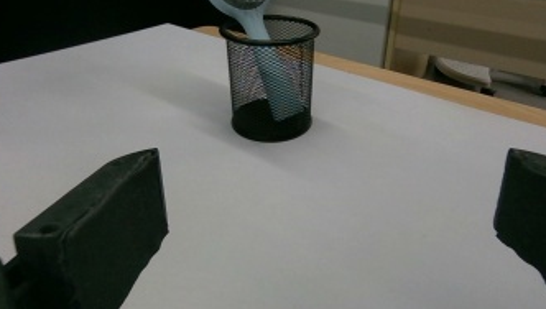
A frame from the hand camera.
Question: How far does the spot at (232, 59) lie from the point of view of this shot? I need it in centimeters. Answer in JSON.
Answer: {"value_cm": 31.5}

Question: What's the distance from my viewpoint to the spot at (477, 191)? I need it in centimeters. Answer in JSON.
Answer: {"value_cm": 27.4}

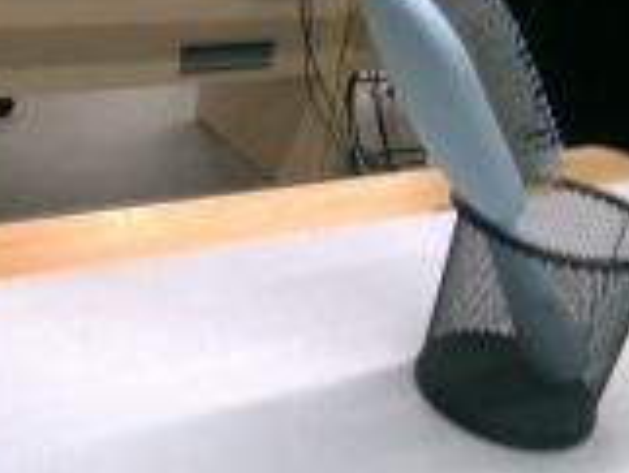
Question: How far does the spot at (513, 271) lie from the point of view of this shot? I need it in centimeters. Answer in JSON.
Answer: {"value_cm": 36.9}

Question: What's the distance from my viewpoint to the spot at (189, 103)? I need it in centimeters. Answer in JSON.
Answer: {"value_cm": 245.4}

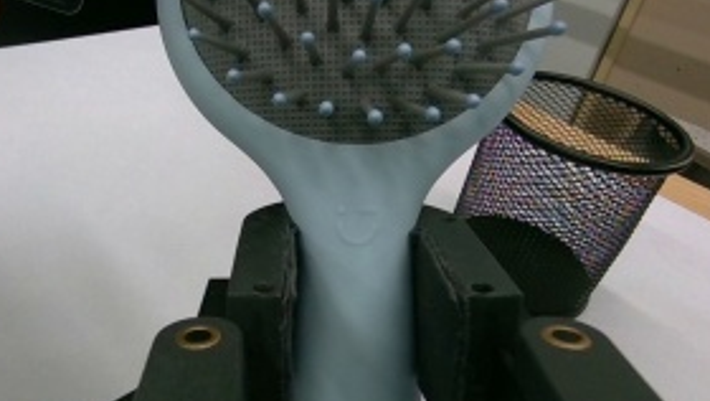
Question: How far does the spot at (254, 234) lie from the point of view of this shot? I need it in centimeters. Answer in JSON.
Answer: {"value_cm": 9.1}

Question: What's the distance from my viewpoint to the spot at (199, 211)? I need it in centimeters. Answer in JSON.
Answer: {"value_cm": 30.8}

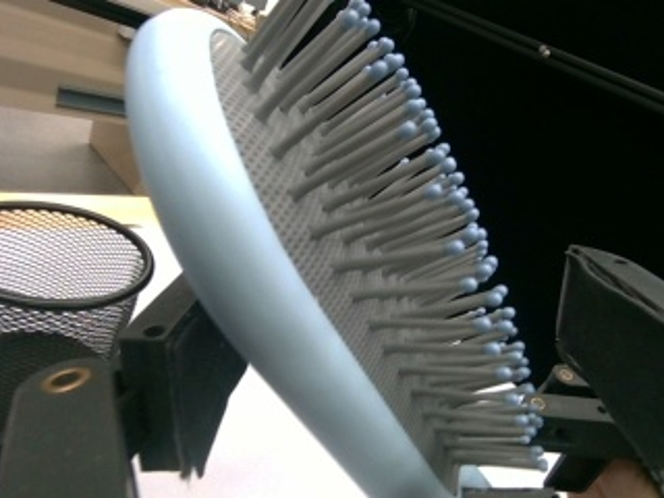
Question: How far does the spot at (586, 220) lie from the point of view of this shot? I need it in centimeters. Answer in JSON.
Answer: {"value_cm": 101.8}

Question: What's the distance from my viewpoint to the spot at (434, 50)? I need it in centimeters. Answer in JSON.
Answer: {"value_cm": 128.8}

